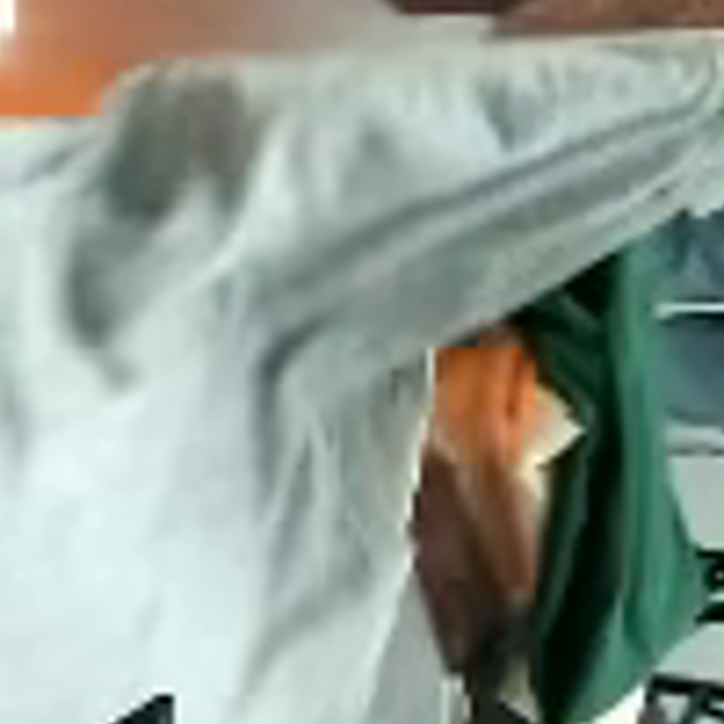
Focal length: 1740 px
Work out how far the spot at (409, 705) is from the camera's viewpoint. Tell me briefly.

84 cm, roughly.

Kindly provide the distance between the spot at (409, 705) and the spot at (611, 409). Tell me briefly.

approx 20 cm

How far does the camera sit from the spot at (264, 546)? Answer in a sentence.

Its depth is about 65 cm.

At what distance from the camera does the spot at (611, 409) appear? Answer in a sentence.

That's 93 cm.

